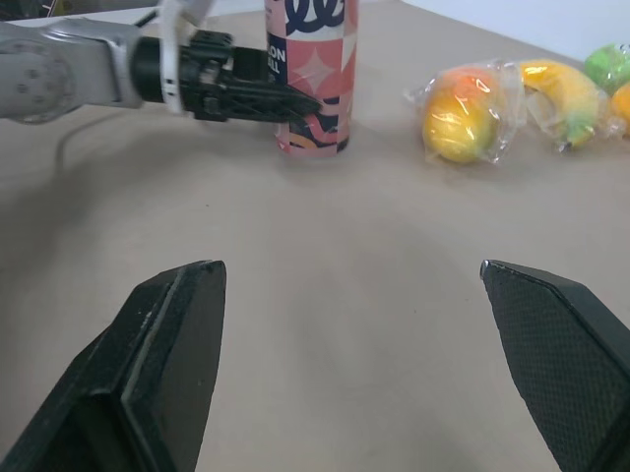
How far is pixel column 568, row 332 from me, looking through this camera, in m? About 0.068 m.
Calculate the distance from pixel column 441, row 171 to pixel column 471, row 172. [m] About 0.024 m.
Pixel column 441, row 171 closer than pixel column 408, row 386? No.
